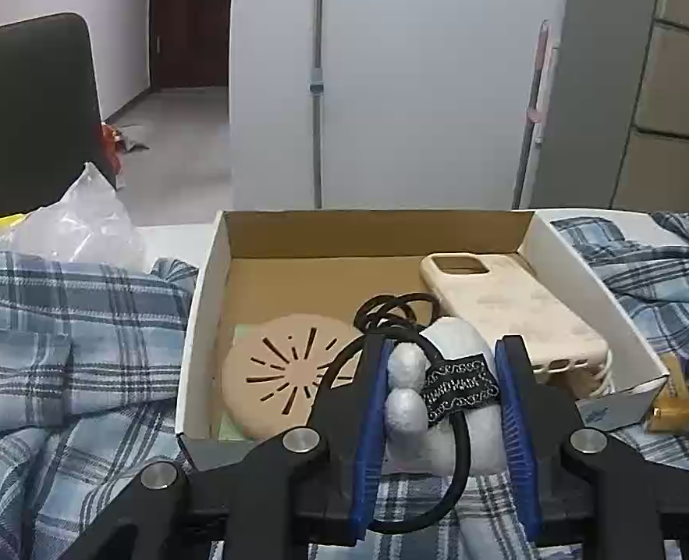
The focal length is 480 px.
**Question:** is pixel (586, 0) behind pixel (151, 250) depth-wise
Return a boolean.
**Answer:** true

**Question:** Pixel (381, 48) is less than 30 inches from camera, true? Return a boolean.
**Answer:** false

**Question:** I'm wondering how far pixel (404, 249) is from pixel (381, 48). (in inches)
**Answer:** Just about 40.9 inches.

